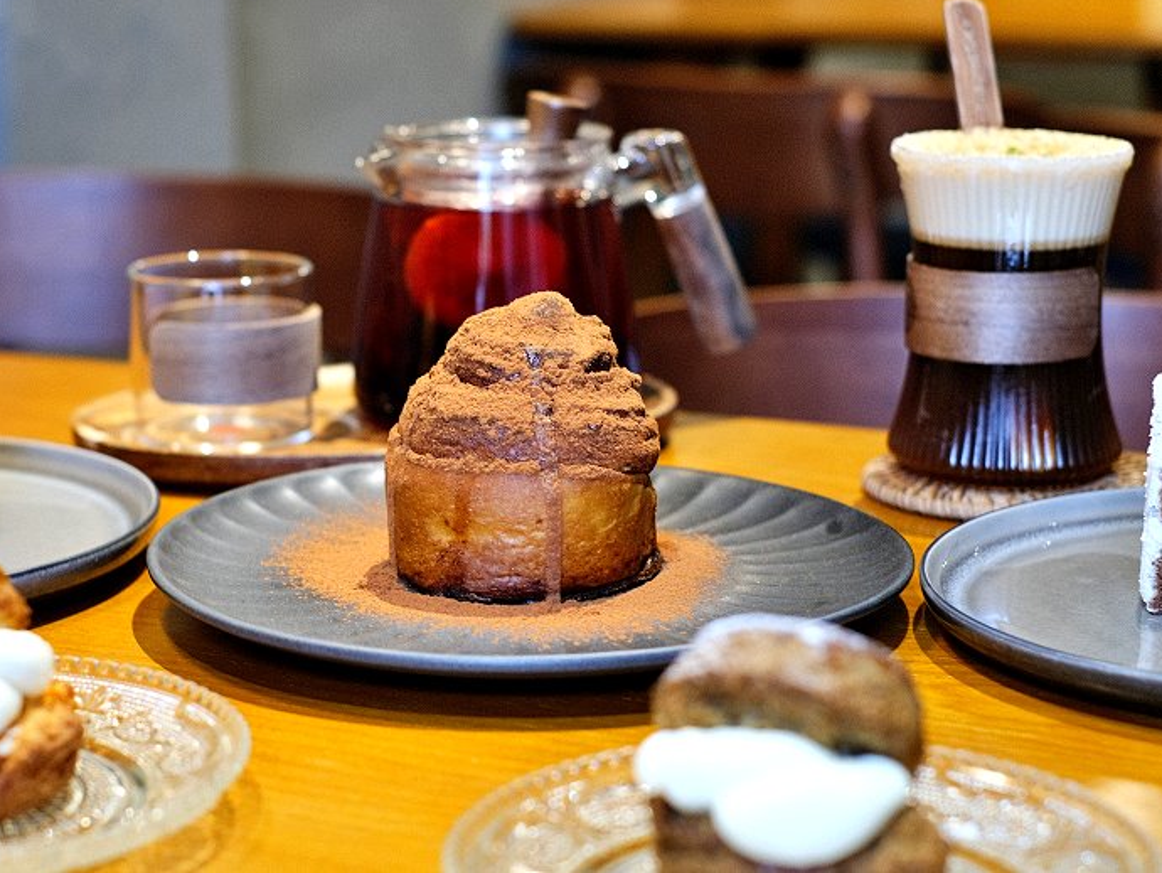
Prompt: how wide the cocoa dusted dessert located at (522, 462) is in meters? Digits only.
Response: 0.08

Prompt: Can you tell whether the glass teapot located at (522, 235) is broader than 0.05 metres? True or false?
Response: true

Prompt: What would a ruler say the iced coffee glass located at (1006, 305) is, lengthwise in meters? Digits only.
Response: 0.12

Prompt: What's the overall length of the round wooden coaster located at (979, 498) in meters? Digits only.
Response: 0.09

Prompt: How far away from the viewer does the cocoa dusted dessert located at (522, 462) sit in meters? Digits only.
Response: 0.87

